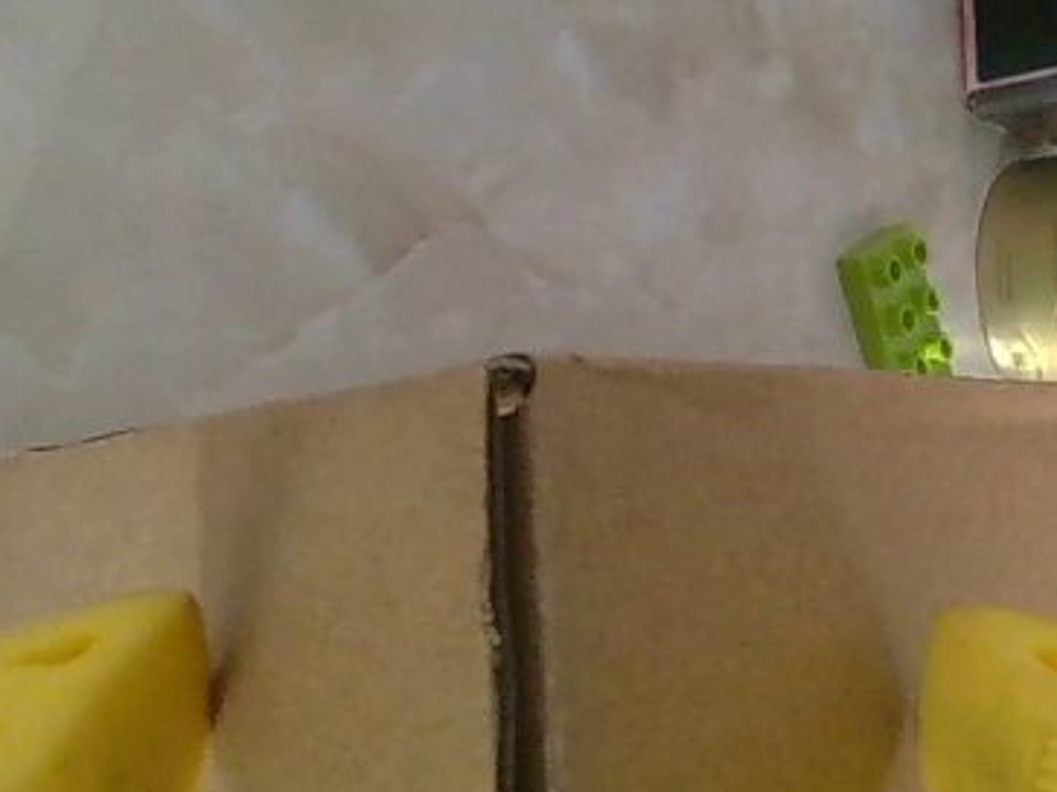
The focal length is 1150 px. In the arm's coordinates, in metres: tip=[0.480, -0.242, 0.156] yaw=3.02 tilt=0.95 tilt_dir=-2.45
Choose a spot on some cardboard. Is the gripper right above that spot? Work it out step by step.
Cardboard: pixel (572, 630)
Going straight down, the gripper lands at: (567, 657)
Gap right in the picture ≈ -0.016 m
Gap up in the picture ≈ 0.005 m
Picture right, in the arm's axes = (cos(yaw), sin(yaw)) = (cos(3.02), sin(3.02)) = (-0.993, 0.121)
Picture up, in the arm's axes = (-sin(yaw), cos(yaw)) = (-0.121, -0.993)
Move = gap right * picture right + gap up * picture up = -0.016 * (-0.993, 0.121) + 0.005 * (-0.121, -0.993) = (0.015, -0.007) m
Goal = tip + move = (0.480, -0.242) + (0.015, -0.007) = (0.495, -0.249) m
Distance to move = sqrt(0.015^2 + (-0.007)^2) = 0.017 m
Lined up (within 0.02 m)? 0.017 < 0.02, so yes
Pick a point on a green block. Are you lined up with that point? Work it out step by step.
Green block: pixel (889, 295)
Going straight down, the gripper lands at: (567, 657)
Gap right in the picture ≈ 0.244 m
Gap up in the picture ≈ 0.062 m
Picture right, in the arm's axes = (cos(yaw), sin(yaw)) = (cos(3.02), sin(3.02)) = (-0.993, 0.121)
Picture up, in the arm's axes = (-sin(yaw), cos(yaw)) = (-0.121, -0.993)
Move = gap right * picture right + gap up * picture up = 0.244 * (-0.993, 0.121) + 0.062 * (-0.121, -0.993) = (-0.250, -0.032) m
Goal = tip + move = (0.480, -0.242) + (-0.250, -0.032) = (0.230, -0.274) m
Distance to move = sqrt((-0.250)^2 + (-0.032)^2) = 0.252 m
Lined up (within 0.02 m)? 0.252 >= 0.02, so no
